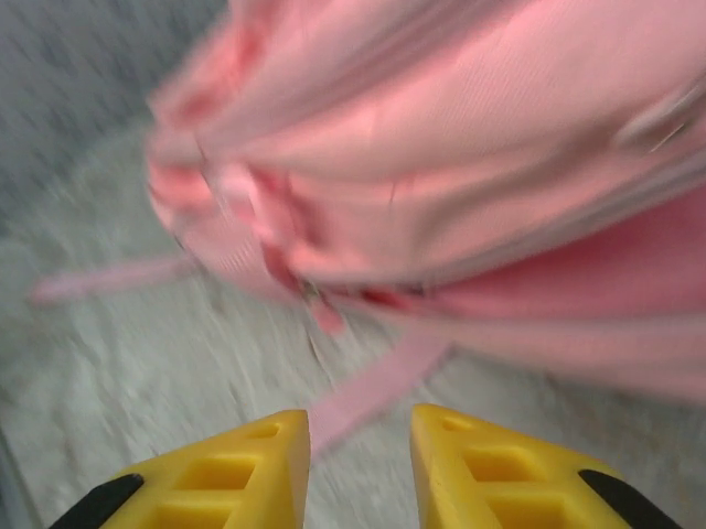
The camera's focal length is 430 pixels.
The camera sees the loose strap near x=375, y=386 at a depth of 0.238 metres.
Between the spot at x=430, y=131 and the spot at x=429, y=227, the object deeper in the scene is the spot at x=429, y=227.
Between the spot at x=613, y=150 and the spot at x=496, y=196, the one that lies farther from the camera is the spot at x=496, y=196.
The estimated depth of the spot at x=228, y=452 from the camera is 0.072 metres.
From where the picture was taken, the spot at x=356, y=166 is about 0.133 metres away.
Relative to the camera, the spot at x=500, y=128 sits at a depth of 0.099 metres.
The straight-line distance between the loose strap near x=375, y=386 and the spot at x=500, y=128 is 0.172 metres.
